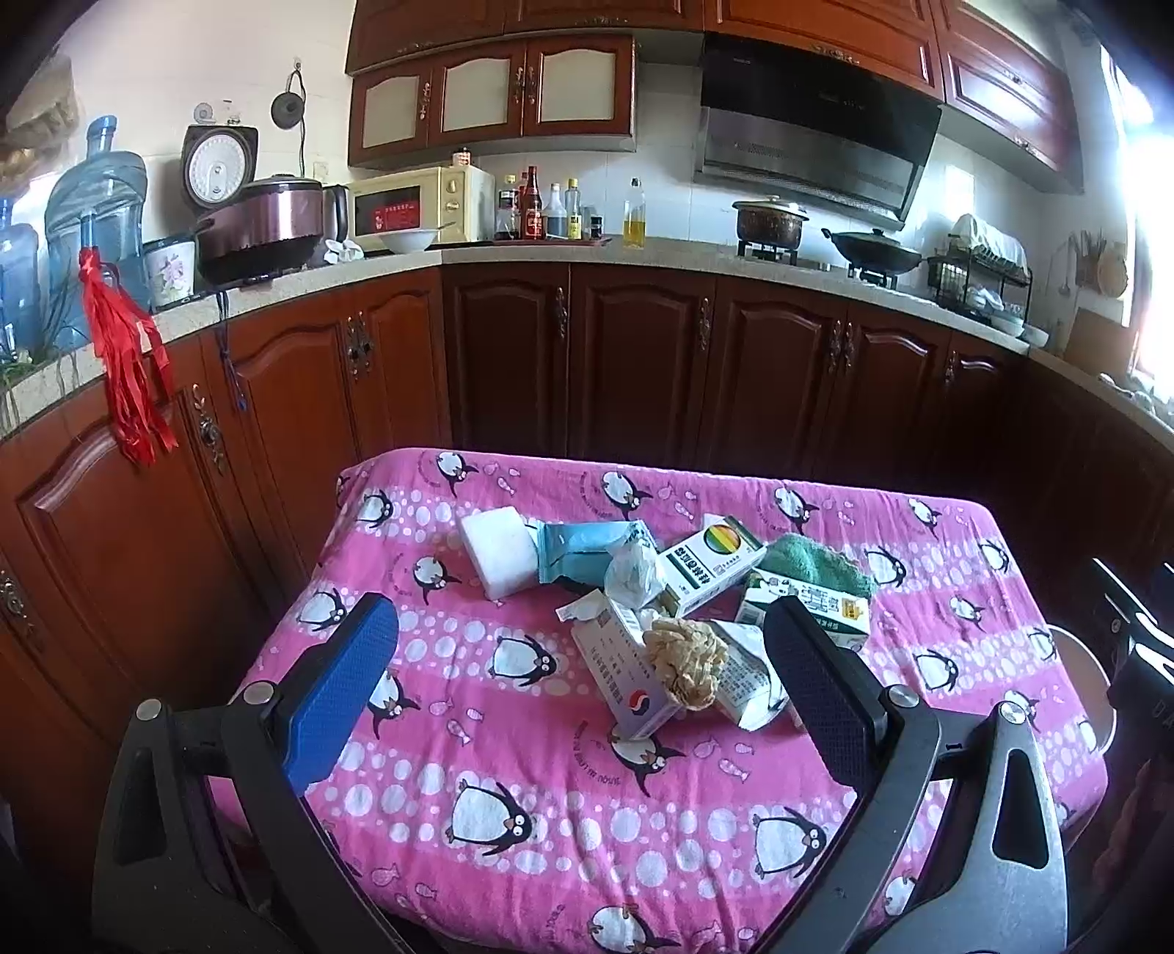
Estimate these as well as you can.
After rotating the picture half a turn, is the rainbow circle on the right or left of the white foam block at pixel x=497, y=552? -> Left.
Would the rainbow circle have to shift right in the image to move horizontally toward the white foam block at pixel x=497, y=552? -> No.
